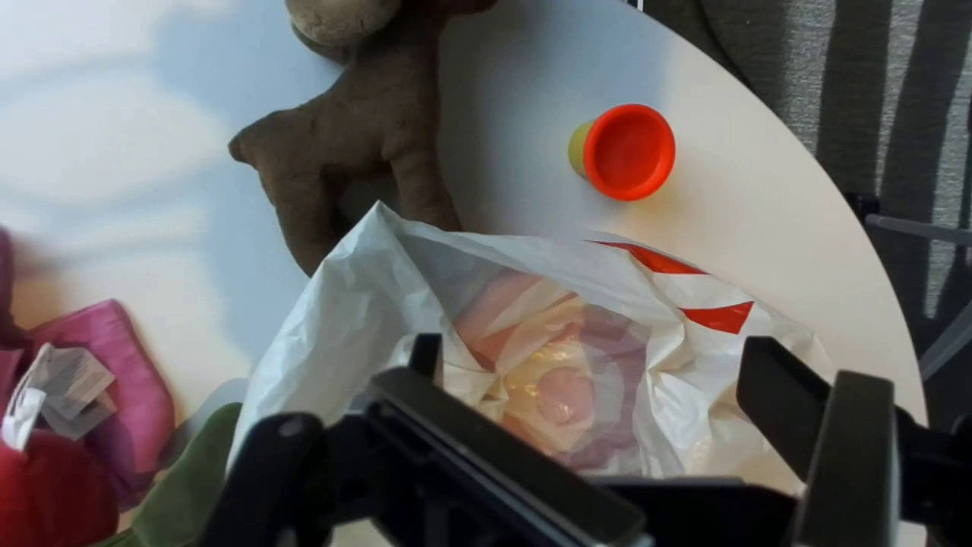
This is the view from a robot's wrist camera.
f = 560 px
> Looking at this photo, what's the depth of the pink t-shirt near (x=137, y=384)? Use centimeters.
Close to 33.9 cm.
> Estimate how far the brown moose near (x=364, y=125) lies from the red radish near (x=57, y=490) in the physical scene. Use centimeters.
~22.9 cm
> For a two-finger grasp, how wide is the red-lidded yellow container near (x=624, y=152)? Use centimeters.
Close to 5.3 cm.
> Which one is less deep in the scene, the brown moose near (x=364, y=125) or the round white table near (x=759, y=182)?
The brown moose is closer.
